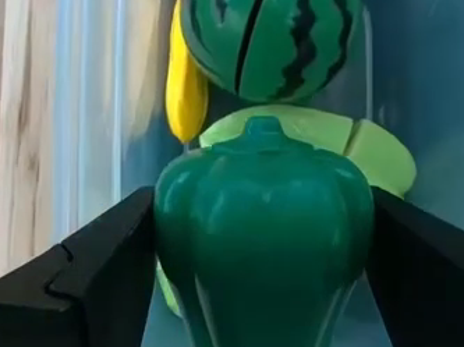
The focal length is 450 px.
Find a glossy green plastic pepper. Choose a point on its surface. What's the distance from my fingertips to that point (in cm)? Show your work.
Where the fingertips would meet: pixel (268, 211), depth ≈ 11.0 cm
Glossy green plastic pepper: pixel (265, 206), depth ≈ 8.3 cm
Forward = object depth − fingertip depth = 8.3 − 11.0 = -2.7 cm
Right of the fingertips ≈ -0.3 cm
Down from the fingertips ≈ -0.5 cm
Total distance = √(forward² + right² + down²) = √((-2.7)² + (-0.3)² + (-0.5)²) = 2.8 cm
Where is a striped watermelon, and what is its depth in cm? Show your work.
Location: (271, 17)
Edges: (183, 11), (360, 11)
Size in the image = 360 − 183 = 177 px
Physical size ≈ 5.6 cm
Depth = focal length × physical size ÷ size in the image = 450 × 5.6 ÷ 177 = 14.2 cm
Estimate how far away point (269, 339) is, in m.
0.087
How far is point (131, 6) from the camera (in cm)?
20.3
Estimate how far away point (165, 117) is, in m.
0.201
